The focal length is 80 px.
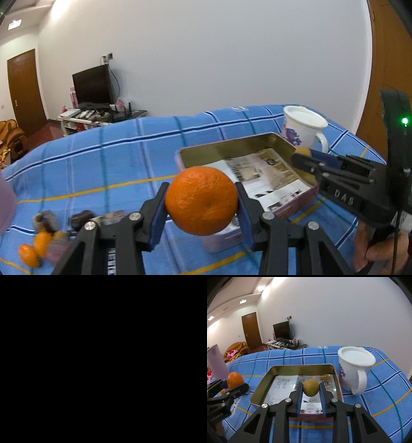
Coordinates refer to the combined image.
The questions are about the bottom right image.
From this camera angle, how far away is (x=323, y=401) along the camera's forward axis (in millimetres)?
81

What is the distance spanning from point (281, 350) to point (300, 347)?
1214 millimetres

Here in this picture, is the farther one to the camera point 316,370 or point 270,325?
point 270,325

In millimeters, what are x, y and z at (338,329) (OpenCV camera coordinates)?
(419, -532, 1027)

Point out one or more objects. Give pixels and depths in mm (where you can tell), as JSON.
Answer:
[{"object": "white mug", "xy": [354, 368], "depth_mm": 144}, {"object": "tin", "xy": [264, 379], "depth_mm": 200}, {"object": "small yellow-brown fruit", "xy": [311, 387], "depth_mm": 111}, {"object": "orange", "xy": [234, 379]}, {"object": "tall lilac jug", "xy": [216, 361]}]

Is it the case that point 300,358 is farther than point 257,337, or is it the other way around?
point 257,337

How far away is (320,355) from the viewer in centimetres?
28.0

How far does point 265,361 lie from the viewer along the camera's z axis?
0.990ft

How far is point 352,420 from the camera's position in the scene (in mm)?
57

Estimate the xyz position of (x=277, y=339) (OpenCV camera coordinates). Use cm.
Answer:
(-97.1, -76.4, 207.7)

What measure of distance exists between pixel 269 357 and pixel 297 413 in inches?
11.96

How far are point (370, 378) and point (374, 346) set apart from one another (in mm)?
918

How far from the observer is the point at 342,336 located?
1041 millimetres

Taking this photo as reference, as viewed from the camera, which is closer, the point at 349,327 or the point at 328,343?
the point at 349,327

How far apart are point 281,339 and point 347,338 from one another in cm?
163.6

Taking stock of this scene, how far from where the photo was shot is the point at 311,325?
51.66 inches

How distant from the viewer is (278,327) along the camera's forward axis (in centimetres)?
176.9

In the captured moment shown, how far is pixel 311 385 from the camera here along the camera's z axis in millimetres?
112
